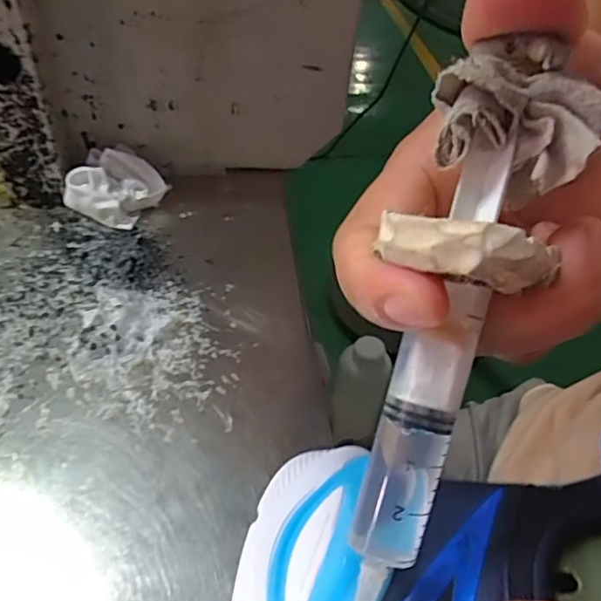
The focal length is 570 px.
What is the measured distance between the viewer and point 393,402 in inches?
5.33

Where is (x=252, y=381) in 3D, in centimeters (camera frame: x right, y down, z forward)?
(-2.6, 4.4, 30.3)

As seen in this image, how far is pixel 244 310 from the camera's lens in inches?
13.43

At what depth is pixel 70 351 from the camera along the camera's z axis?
0.303m

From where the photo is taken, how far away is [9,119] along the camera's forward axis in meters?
0.350

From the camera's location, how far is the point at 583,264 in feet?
0.449

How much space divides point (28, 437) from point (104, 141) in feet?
0.764

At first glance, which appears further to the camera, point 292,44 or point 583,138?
point 292,44

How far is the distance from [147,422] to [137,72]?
23.9 centimetres

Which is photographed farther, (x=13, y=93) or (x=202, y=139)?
(x=202, y=139)

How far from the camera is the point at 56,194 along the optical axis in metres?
0.390

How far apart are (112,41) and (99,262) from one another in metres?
0.141

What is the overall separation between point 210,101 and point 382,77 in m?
0.779

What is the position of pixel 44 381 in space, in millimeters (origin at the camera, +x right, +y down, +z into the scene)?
(-135, 43, 288)

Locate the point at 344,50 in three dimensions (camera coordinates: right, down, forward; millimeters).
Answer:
(28, -165, 405)

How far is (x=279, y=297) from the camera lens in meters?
0.356

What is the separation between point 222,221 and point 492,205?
0.286 meters

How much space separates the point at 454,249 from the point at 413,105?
3.607 feet

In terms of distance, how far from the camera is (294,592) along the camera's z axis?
15.0 cm

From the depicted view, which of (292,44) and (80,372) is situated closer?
(80,372)

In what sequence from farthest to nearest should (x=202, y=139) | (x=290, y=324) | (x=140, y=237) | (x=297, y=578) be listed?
(x=202, y=139) > (x=140, y=237) > (x=290, y=324) > (x=297, y=578)

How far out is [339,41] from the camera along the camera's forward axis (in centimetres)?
39.9

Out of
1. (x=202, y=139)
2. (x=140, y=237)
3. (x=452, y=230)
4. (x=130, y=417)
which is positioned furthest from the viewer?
(x=202, y=139)
